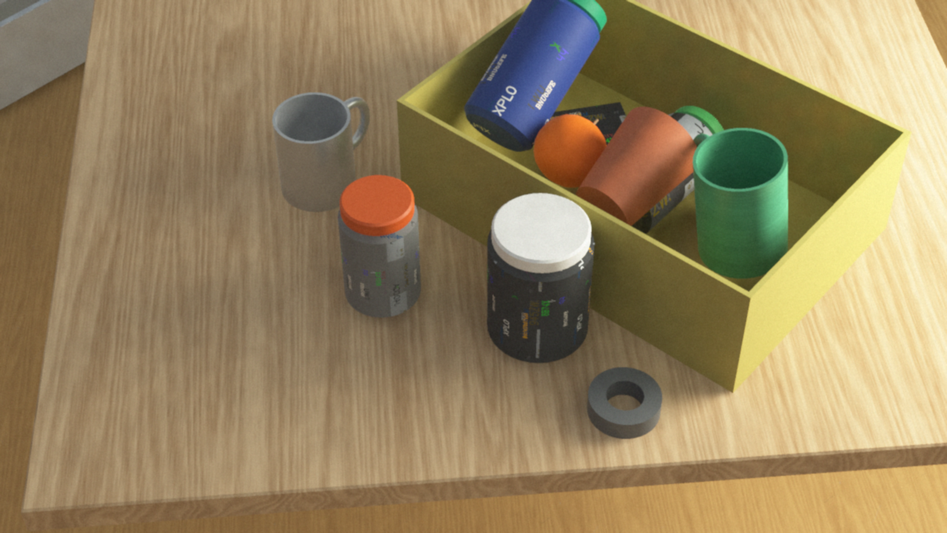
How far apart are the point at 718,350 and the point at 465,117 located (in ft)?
1.200

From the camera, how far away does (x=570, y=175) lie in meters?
1.383

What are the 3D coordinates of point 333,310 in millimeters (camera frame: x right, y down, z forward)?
(-126, 40, 1376)

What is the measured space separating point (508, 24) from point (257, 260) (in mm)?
330

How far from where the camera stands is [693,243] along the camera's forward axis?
56.21 inches

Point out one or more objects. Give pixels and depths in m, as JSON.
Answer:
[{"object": "jar", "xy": [534, 70], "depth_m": 1.396}, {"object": "mug", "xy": [740, 216], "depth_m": 1.276}]

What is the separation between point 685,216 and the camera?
145.3cm

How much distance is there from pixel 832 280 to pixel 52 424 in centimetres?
69.6

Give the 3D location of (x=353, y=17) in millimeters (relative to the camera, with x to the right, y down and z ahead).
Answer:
(-131, -272, 1674)

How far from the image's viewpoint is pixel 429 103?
1.428 m

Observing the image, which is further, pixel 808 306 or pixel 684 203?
pixel 684 203

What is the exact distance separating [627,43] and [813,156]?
8.66 inches

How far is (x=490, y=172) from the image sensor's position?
1359 millimetres

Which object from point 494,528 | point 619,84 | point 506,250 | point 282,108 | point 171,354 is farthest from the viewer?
point 494,528

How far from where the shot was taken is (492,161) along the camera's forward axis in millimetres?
1347

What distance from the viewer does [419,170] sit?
1.433 meters

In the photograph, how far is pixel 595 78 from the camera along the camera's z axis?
1590mm

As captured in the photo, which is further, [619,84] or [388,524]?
[388,524]
